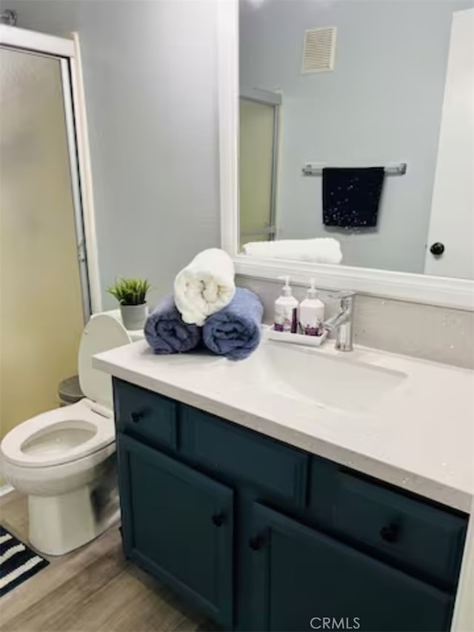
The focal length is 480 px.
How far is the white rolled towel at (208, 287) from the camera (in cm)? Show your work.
Edge pixels: (202, 251), (202, 325)
Physical size ~ 20.7 cm
Size in the image = 325 - 251 = 74 px
Depth = focal length * physical size / size in the image = 480 * 20.7 / 74 = 134.3 cm
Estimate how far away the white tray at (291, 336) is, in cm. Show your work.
Edge pixels: (263, 334), (326, 339)
Physical size ~ 19.5 cm
Size in the image = sqrt((326 - 263)**2 + (339 - 334)**2) = 63 px
Depth = focal length * physical size / size in the image = 480 * 19.5 / 63 = 148.6 cm
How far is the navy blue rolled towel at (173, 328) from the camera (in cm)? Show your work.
Edge pixels: (143, 330), (201, 330)
Physical size ~ 16.8 cm
Size in the image = 201 - 143 = 58 px
Depth = focal length * physical size / size in the image = 480 * 16.8 / 58 = 139.0 cm
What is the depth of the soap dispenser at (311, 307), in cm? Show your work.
Edge pixels: (312, 279), (312, 335)
Physical size ~ 17.4 cm
Size in the image = 335 - 279 = 56 px
Depth = focal length * physical size / size in the image = 480 * 17.4 / 56 = 149.1 cm
